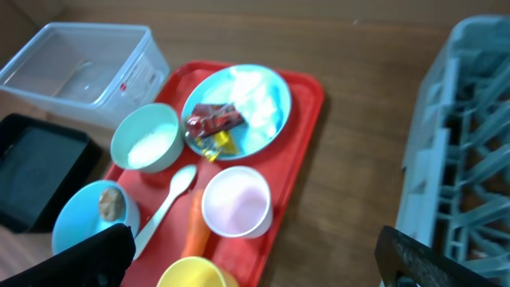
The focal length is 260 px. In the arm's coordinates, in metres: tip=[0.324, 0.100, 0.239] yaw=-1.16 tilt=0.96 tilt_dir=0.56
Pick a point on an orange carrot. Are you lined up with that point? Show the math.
Orange carrot: pixel (199, 231)
Going straight down, the gripper lands at: (297, 274)
Offset right in the image ≈ -0.118 m
Offset up in the image ≈ 0.048 m
Image right, in the arm's axes = (cos(yaw), sin(yaw)) = (cos(-1.16), sin(-1.16)) = (0.399, -0.917)
Image up, in the arm's axes = (-sin(yaw), cos(yaw)) = (0.917, 0.399)
Move = offset right × image right + offset up × image up = -0.118 × (0.399, -0.917) + 0.048 × (0.917, 0.399) = (-0.003, 0.127) m
Target = tip + move = (0.324, 0.100) + (-0.003, 0.127) = (0.321, 0.227) m
Distance to move = √((-0.003)² + 0.127²) = 0.127 m
Lined up (within 0.02 m)? 0.127 ≥ 0.02, so no
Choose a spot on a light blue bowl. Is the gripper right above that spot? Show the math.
Light blue bowl: pixel (80, 222)
Going straight down, the gripper lands at: (297, 274)
Offset right in the image ≈ -0.320 m
Offset up in the image ≈ 0.070 m
Image right, in the arm's axes = (cos(yaw), sin(yaw)) = (cos(-1.16), sin(-1.16)) = (0.399, -0.917)
Image up, in the arm's axes = (-sin(yaw), cos(yaw)) = (0.917, 0.399)
Move = offset right × image right + offset up × image up = -0.320 × (0.399, -0.917) + 0.070 × (0.917, 0.399) = (-0.063, 0.321) m
Target = tip + move = (0.324, 0.100) + (-0.063, 0.321) = (0.261, 0.421) m
Distance to move = √((-0.063)² + 0.321²) = 0.327 m
Lined up (within 0.02 m)? 0.327 ≥ 0.02, so no
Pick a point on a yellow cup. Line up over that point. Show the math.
Yellow cup: pixel (194, 272)
Going straight down, the gripper lands at: (297, 274)
Offset right in the image ≈ -0.106 m
Offset up in the image ≈ -0.001 m
Image right, in the arm's axes = (cos(yaw), sin(yaw)) = (cos(-1.16), sin(-1.16)) = (0.399, -0.917)
Image up, in the arm's axes = (-sin(yaw), cos(yaw)) = (0.917, 0.399)
Move = offset right × image right + offset up × image up = -0.106 × (0.399, -0.917) + (-0.001) × (0.917, 0.399) = (-0.043, 0.097) m
Target = tip + move = (0.324, 0.100) + (-0.043, 0.097) = (0.281, 0.197) m
Distance to move = √((-0.043)² + 0.097²) = 0.106 m
Lined up to begin with (within 0.02 m)? 0.106 ≥ 0.02, so no
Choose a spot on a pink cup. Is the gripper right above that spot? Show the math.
Pink cup: pixel (236, 200)
Going straight down, the gripper lands at: (297, 274)
Offset right in the image ≈ -0.074 m
Offset up in the image ≈ 0.089 m
Image right, in the arm's axes = (cos(yaw), sin(yaw)) = (cos(-1.16), sin(-1.16)) = (0.399, -0.917)
Image up, in the arm's axes = (-sin(yaw), cos(yaw)) = (0.917, 0.399)
Move = offset right × image right + offset up × image up = -0.074 × (0.399, -0.917) + 0.089 × (0.917, 0.399) = (0.052, 0.103) m
Target = tip + move = (0.324, 0.100) + (0.052, 0.103) = (0.376, 0.203) m
Distance to move = √(0.052² + 0.103²) = 0.115 m
Lined up (within 0.02 m)? 0.115 ≥ 0.02, so no
